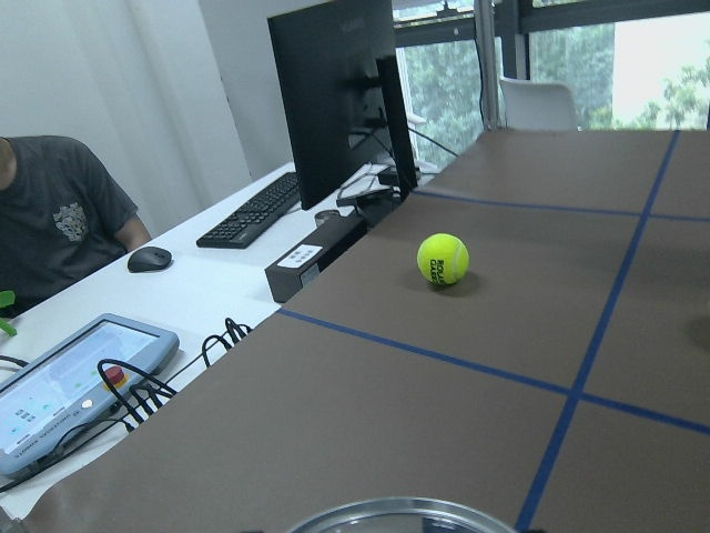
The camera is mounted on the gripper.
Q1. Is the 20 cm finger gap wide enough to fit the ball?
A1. yes

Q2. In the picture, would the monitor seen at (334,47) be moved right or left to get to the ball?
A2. right

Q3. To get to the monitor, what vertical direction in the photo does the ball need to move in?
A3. up

